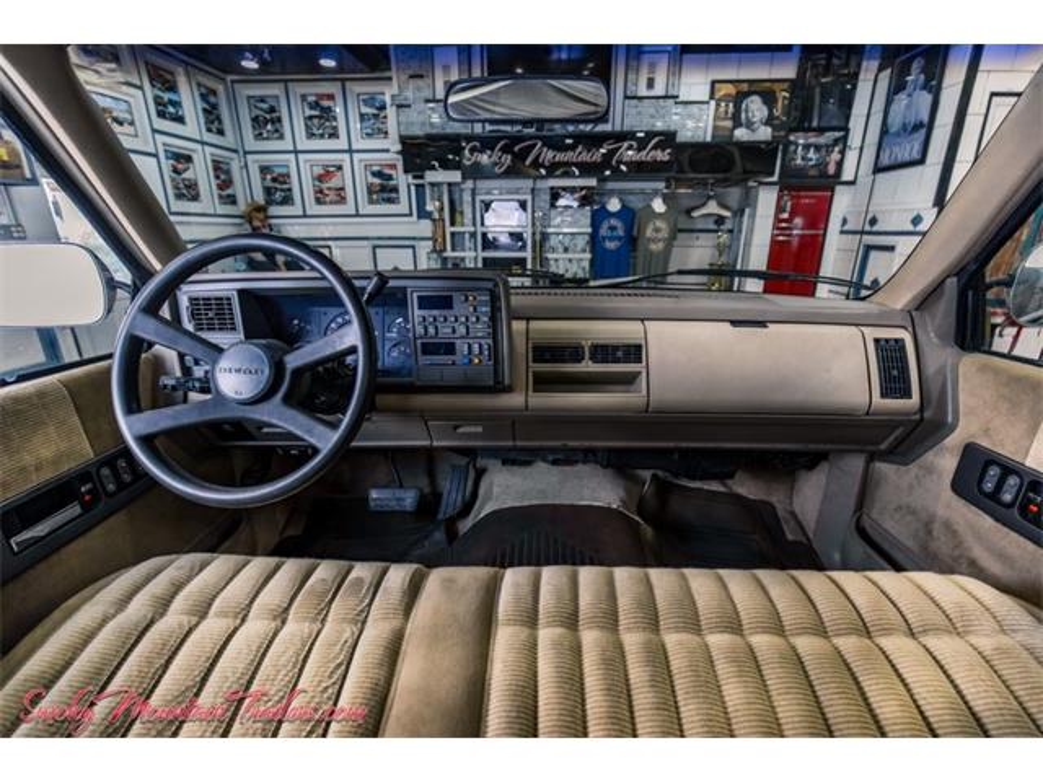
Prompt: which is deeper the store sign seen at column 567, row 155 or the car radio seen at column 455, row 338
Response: The store sign.

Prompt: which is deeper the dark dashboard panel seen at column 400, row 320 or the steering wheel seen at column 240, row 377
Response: The dark dashboard panel.

